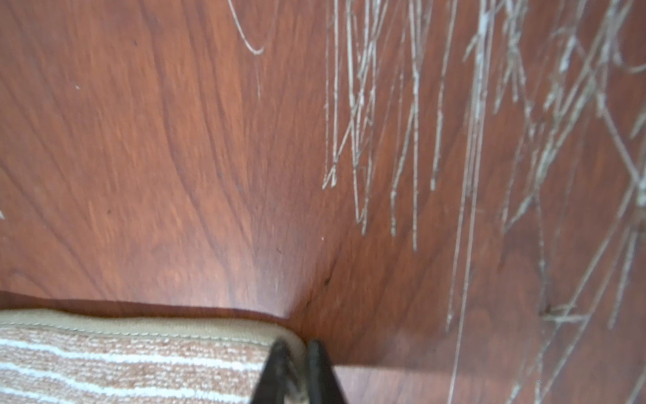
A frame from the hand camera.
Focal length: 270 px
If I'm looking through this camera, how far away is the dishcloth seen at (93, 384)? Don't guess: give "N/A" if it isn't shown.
0.112 m
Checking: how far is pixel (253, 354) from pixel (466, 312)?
0.073 m
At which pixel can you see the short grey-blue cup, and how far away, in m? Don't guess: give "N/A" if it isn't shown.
N/A
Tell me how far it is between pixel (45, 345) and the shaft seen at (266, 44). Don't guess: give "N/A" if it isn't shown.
N/A
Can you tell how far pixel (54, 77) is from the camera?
0.088 m
